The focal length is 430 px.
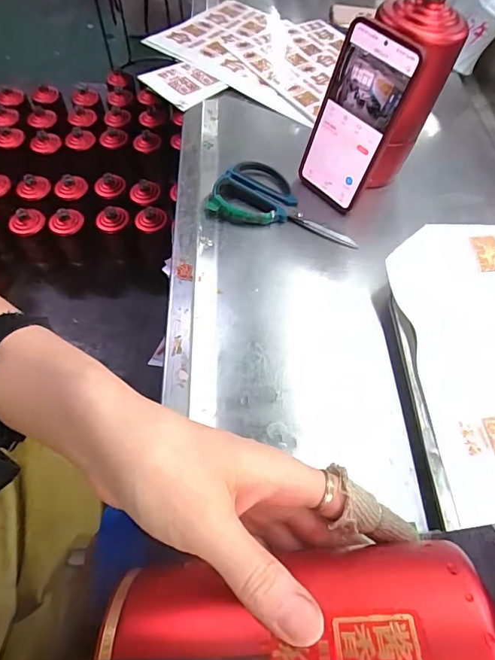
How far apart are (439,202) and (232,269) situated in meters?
0.275

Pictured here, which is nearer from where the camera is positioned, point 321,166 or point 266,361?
point 266,361

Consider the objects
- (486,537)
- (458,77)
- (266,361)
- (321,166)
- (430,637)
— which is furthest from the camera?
(458,77)

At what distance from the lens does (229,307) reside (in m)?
0.403

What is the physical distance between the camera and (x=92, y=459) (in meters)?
0.205

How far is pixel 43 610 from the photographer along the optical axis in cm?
35.3

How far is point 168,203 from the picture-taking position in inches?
44.89

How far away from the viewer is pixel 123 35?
1739 mm

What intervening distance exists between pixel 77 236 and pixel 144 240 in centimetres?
16.3

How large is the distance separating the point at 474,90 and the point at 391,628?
823 millimetres

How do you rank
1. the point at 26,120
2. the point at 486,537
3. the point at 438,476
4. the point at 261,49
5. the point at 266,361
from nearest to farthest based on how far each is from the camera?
the point at 486,537, the point at 438,476, the point at 266,361, the point at 261,49, the point at 26,120

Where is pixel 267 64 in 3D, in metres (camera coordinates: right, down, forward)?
(0.030, -0.394, 0.616)

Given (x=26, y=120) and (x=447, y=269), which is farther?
(x=26, y=120)

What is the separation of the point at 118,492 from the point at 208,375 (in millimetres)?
177

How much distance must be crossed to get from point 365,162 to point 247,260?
0.158 m

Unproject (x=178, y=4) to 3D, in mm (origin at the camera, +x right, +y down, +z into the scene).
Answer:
(-257, -1218, 1554)

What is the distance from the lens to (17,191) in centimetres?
105.7

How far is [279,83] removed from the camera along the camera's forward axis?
0.588 meters

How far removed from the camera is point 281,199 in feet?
1.529

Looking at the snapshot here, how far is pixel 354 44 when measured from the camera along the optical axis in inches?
15.11

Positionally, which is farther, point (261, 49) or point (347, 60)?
point (261, 49)

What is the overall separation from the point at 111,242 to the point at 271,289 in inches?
30.02

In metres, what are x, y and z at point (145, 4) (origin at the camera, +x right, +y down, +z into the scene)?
(-0.371, -1.188, 1.515)
